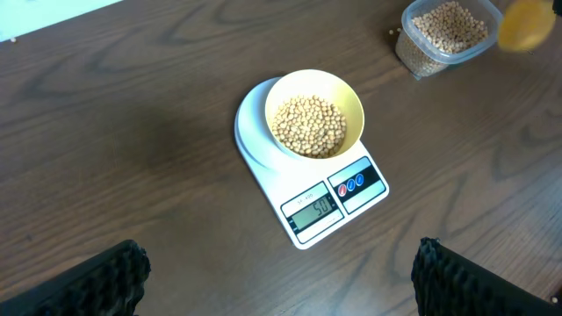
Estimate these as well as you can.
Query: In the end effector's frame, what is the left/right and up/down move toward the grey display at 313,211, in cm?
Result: right: 3.9 / down: 14.9
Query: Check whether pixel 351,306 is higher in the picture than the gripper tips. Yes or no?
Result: No.
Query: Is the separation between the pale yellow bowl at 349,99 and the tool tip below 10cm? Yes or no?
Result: No.
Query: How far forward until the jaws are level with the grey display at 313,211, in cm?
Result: 22.7
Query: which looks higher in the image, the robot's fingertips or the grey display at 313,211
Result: The grey display at 313,211.
